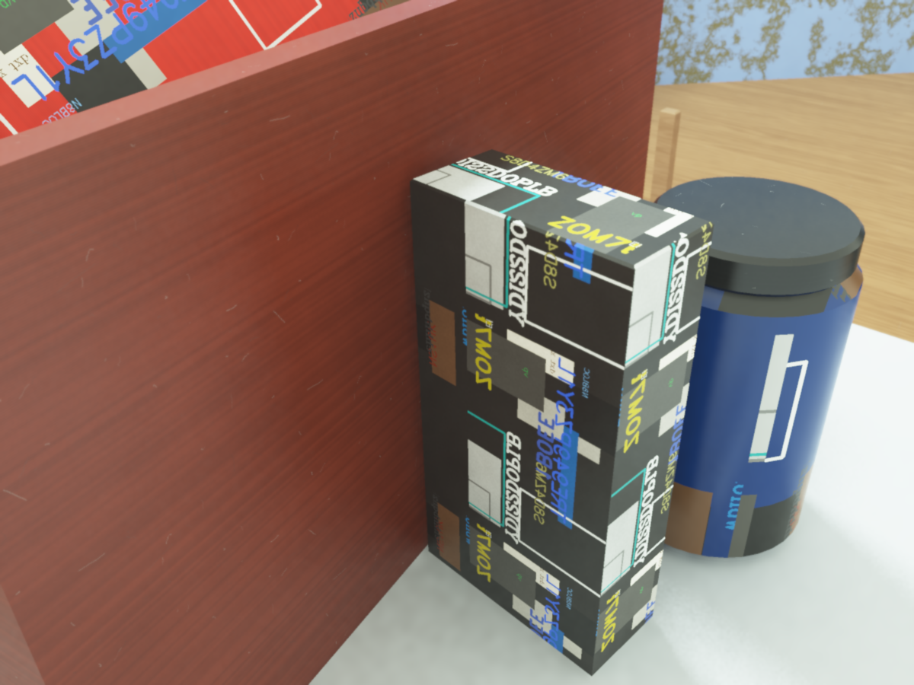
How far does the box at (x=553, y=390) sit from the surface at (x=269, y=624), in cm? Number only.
12.2
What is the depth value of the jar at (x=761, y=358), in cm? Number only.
30.6
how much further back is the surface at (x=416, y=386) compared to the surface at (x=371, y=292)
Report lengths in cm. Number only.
4.4
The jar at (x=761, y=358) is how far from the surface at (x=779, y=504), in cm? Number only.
7.7
